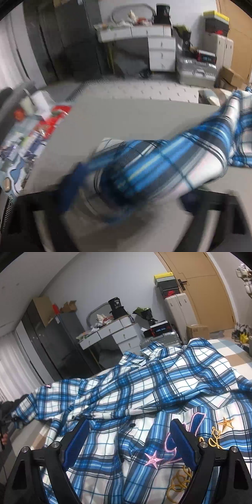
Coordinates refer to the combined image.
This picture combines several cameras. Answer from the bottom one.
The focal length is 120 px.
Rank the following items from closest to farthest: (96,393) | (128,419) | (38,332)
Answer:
1. (128,419)
2. (96,393)
3. (38,332)

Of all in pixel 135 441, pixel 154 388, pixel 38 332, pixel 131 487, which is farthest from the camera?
pixel 38 332

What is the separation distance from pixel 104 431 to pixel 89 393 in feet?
0.750

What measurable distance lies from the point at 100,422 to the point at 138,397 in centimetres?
9.6

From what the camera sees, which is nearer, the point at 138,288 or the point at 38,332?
the point at 138,288

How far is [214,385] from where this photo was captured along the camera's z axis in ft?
0.540

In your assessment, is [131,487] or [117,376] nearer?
[131,487]

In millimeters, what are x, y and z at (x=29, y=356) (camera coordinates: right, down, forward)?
(-2381, -562, 2199)

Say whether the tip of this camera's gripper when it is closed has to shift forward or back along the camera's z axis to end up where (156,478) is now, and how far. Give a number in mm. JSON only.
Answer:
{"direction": "back", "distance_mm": 36}

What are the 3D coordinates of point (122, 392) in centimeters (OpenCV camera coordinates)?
(-0.9, 3.7, 30.4)

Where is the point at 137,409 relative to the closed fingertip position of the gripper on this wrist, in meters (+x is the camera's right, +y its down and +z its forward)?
(0.014, 0.011, 0.076)

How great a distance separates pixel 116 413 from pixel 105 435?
0.054 m

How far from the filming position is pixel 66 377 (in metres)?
2.289

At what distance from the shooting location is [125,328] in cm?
151.6

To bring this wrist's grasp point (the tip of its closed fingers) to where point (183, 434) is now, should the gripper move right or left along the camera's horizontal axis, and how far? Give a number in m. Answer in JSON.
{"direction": "right", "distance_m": 0.037}

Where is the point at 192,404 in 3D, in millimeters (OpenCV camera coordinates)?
(101, 39, 160)

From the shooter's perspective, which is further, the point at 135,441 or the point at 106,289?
the point at 106,289

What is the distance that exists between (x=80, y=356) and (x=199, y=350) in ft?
6.261

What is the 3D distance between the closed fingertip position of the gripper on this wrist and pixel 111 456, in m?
0.079

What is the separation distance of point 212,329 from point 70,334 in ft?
7.630

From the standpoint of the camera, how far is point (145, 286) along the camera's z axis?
4.713ft

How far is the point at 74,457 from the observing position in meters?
0.064

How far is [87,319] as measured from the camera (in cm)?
193.4

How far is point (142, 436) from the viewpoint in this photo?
0.153 meters

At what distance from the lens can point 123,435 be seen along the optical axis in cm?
15.9

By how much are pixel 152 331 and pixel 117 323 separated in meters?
0.530

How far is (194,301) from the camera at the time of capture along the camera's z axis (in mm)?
1321
